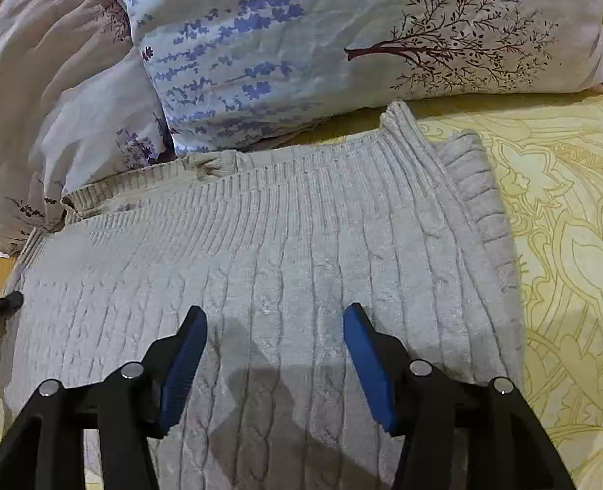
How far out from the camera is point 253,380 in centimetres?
11.7

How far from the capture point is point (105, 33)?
148mm

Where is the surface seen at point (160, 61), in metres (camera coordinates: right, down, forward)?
(-0.085, -0.115, 0.147)

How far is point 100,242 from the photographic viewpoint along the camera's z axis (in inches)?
8.04

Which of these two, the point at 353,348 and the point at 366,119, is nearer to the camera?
the point at 353,348

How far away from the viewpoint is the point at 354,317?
0.350ft

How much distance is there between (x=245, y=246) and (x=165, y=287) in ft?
0.18

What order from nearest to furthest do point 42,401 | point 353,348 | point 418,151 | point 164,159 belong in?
point 42,401 < point 353,348 < point 418,151 < point 164,159

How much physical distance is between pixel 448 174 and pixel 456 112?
7.8 centimetres

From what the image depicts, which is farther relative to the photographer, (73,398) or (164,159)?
(164,159)

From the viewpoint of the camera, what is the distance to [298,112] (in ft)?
0.56

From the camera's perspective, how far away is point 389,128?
6.36 inches

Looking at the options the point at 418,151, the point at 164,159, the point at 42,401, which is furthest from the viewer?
the point at 164,159

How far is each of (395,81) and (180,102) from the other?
0.14 m

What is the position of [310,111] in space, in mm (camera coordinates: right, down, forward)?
(6, -82, 172)

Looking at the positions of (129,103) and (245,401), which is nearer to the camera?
(245,401)

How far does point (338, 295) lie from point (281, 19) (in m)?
0.14

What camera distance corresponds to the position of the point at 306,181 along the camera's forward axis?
0.580 ft

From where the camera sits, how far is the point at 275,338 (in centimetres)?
12.7

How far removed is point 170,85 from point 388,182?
14.7cm

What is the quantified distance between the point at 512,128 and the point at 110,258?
0.995 ft

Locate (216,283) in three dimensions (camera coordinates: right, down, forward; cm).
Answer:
(-4.4, 2.0, 15.1)

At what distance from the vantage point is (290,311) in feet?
0.44
